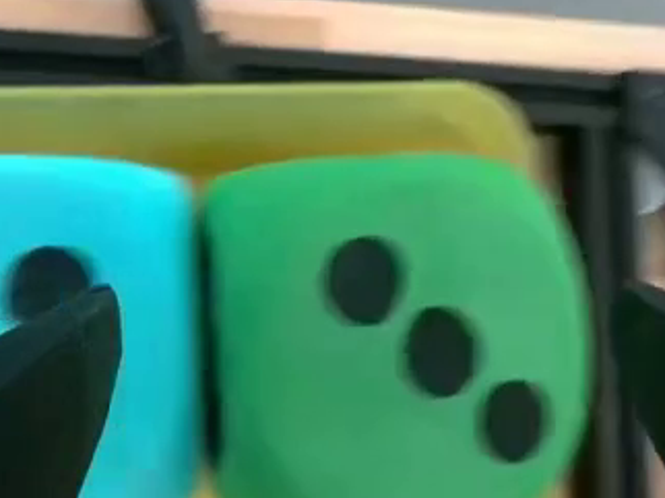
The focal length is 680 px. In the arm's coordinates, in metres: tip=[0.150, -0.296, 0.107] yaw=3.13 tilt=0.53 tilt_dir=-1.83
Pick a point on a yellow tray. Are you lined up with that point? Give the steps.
Yellow tray: pixel (203, 131)
Spot straight below the gripper: (356, 324)
Offset right in the image: about -0.032 m
Offset up in the image: about 0.046 m
Image right, in the arm's axes = (cos(yaw), sin(yaw)) = (cos(3.13), sin(3.13)) = (-1.000, 0.012)
Image up, in the arm's axes = (-sin(yaw), cos(yaw)) = (-0.012, -1.000)
Move = offset right * image right + offset up * image up = -0.032 * (-1.000, 0.012) + 0.046 * (-0.012, -1.000) = (0.031, -0.046) m
Goal = tip + move = (0.150, -0.296) + (0.031, -0.046) = (0.181, -0.342) m
Distance to move = sqrt(0.031^2 + (-0.046)^2) = 0.055 m
Lined up (within 0.02 m)? 0.055 >= 0.02, so no
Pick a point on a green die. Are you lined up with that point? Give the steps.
Green die: pixel (399, 327)
Spot straight below the gripper: (356, 324)
Offset right in the image: about 0.009 m
Offset up in the image: about -0.001 m
Image right, in the arm's axes = (cos(yaw), sin(yaw)) = (cos(3.13), sin(3.13)) = (-1.000, 0.012)
Image up, in the arm's axes = (-sin(yaw), cos(yaw)) = (-0.012, -1.000)
Move = offset right * image right + offset up * image up = 0.009 * (-1.000, 0.012) + (-0.001) * (-0.012, -1.000) = (-0.009, 0.001) m
Goal = tip + move = (0.150, -0.296) + (-0.009, 0.001) = (0.141, -0.295) m
Distance to move = sqrt((-0.009)^2 + 0.001^2) = 0.009 m
Lined up (within 0.02 m)? 0.009 < 0.02, so yes
